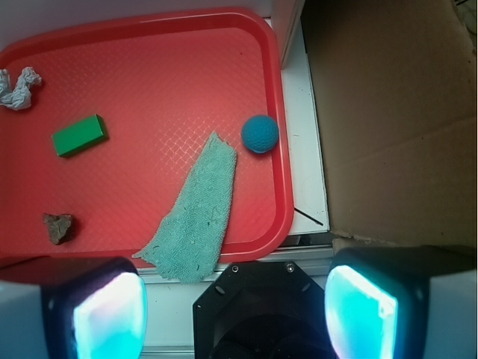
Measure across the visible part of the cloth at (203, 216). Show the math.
Real size ≈ 15.3 cm
Endpoints: (164, 278), (236, 164)
Size in the image = √((236 − 164)² + (278 − 164)²) = 135 px
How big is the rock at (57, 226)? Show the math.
Real size ≈ 3.4 cm
Endpoints: (57, 245), (58, 215)
Size in the image = √((58 − 57)² + (245 − 215)²) = 30 px
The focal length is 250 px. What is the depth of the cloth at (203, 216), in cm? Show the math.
Distance = focal length × real size ÷ size in the image = 250 × 15.3 ÷ 135 = 28.3 cm
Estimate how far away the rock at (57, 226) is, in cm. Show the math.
Distance = focal length × real size ÷ size in the image = 250 × 3.4 ÷ 30 = 28.3 cm
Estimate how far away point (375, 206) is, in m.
0.197
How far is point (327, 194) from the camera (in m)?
0.290
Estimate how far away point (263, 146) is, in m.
0.273
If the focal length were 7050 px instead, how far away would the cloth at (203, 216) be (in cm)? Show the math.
Distance = focal length × real size ÷ size in the image = 7050 × 15.3 ÷ 135 = 799.0 cm
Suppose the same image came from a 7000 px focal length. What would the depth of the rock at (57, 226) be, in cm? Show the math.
Distance = focal length × real size ÷ size in the image = 7000 × 3.4 ÷ 30 = 793.3 cm
